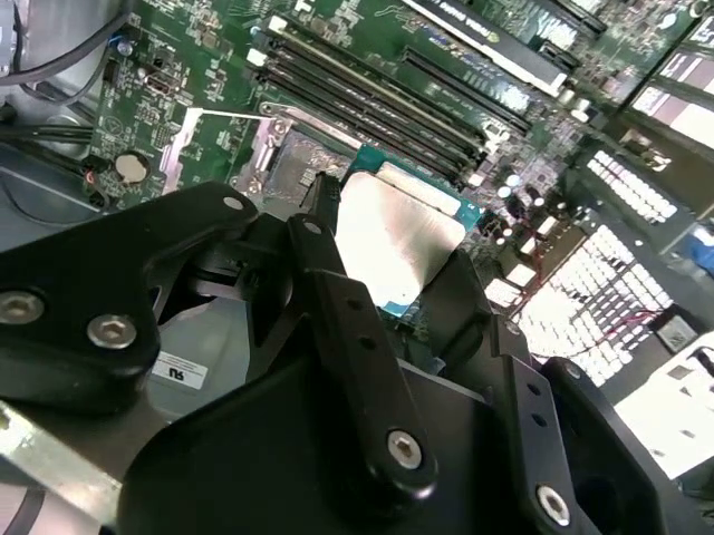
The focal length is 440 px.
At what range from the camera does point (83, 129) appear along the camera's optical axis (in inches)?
11.73

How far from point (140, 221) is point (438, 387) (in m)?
0.07

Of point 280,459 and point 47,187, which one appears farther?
point 47,187

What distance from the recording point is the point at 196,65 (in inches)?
10.31

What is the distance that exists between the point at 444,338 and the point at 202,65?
223mm

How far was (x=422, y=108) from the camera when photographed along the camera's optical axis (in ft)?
0.88

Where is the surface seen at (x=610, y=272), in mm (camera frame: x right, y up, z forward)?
(143, -5, 245)

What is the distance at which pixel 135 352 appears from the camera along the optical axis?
0.210 feet

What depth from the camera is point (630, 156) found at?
0.23m

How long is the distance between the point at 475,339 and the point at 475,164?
6.95 inches

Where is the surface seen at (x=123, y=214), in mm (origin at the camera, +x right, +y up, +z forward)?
(-46, 10, 88)

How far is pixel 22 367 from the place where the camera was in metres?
0.06

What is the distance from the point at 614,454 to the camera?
93 mm

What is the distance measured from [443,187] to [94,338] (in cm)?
11.1

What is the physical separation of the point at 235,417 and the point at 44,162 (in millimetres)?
338

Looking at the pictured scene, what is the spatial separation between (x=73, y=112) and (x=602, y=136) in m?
0.33

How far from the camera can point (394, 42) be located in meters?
0.25

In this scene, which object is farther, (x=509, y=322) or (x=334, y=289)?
(x=509, y=322)

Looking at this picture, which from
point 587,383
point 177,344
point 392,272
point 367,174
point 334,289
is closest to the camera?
point 334,289

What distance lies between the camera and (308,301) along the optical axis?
9.0 centimetres

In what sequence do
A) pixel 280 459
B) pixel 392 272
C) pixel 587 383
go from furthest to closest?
pixel 392 272, pixel 587 383, pixel 280 459

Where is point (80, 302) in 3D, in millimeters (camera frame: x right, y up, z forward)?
(-42, -6, 67)
